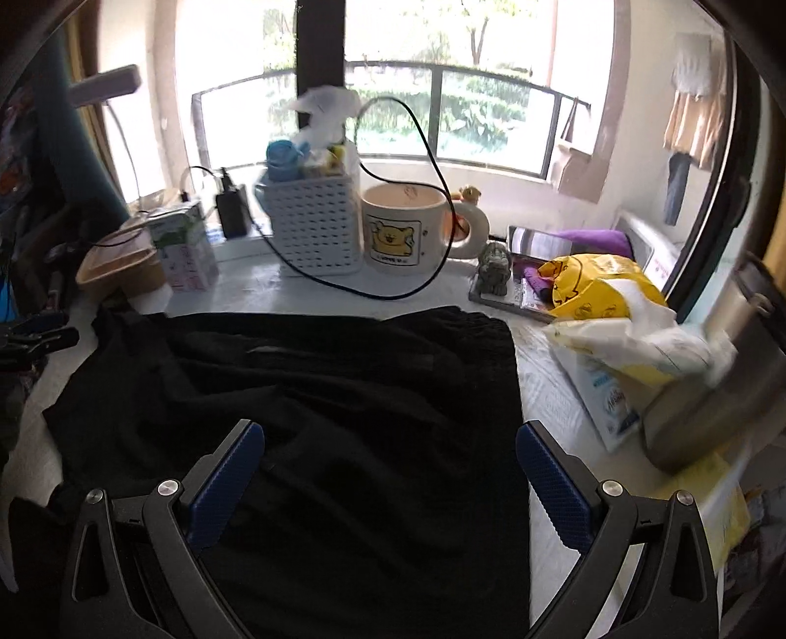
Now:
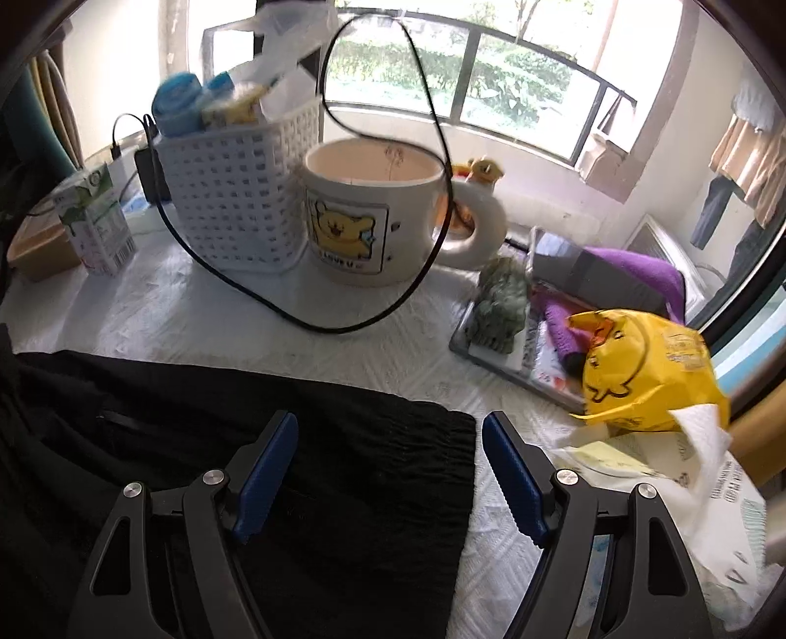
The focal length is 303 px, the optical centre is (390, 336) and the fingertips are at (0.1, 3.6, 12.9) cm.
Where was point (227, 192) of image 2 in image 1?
[317, 219]
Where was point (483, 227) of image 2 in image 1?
[475, 229]
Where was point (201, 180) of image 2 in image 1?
[298, 211]
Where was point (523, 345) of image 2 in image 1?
[513, 291]
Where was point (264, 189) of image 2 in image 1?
[343, 216]
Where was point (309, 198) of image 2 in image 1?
[369, 221]
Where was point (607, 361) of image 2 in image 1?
[561, 282]
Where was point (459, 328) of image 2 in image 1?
[472, 288]
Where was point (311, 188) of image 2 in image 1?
[371, 214]
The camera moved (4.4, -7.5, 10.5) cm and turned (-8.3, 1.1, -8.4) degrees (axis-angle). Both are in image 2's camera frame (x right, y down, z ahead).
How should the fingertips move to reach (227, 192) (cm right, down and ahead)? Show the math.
In image 1: (317, 219)
Lens distortion: too large to triangulate
Depth by eye ~ 15.0 cm
Right of the camera ~ -10.0 cm
Down from the camera ~ -8.8 cm
Offset = (right, down, depth) - fingertips = (-10.0, -8.8, 15.0) - (0.1, 3.6, 12.9) = (-10.1, -12.4, 2.1) cm
Between the fingers? no
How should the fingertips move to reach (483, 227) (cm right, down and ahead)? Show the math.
In image 1: (475, 229)
Lens distortion: too large to triangulate
Depth by eye ~ 18.3 cm
Right of the camera ~ 6.1 cm
Down from the camera ~ -7.2 cm
Offset = (right, down, depth) - fingertips = (6.1, -7.2, 18.3) - (0.1, 3.6, 12.9) = (6.0, -10.8, 5.4) cm
Between the fingers? no
